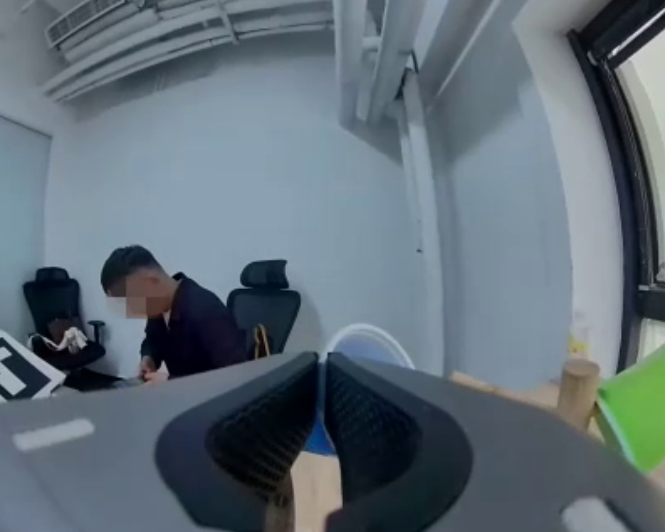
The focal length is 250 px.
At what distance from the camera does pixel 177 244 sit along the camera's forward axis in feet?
5.620

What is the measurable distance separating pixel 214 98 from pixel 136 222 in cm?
118.8

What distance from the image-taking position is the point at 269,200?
167.4 centimetres

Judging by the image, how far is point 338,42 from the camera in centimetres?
84.6

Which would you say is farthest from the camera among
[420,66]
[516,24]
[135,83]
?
[135,83]

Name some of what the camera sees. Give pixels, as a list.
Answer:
- green cup (654, 396)

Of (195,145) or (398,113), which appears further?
(195,145)

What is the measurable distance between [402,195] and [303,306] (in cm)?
101.5

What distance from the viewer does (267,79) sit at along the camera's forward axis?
1.603m

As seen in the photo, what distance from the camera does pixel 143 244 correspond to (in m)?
1.722

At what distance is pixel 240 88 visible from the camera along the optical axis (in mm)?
1613

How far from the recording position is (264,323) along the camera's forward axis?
1.339m

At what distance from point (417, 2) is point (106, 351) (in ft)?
10.223

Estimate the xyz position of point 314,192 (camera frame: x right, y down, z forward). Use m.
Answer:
(-0.119, -0.500, 1.664)

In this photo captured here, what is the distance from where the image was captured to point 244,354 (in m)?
0.870

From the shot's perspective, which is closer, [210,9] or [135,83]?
[210,9]

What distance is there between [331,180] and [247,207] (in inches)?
24.31

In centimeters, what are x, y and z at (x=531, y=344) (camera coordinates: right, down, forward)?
(68.2, 29.1, 75.0)
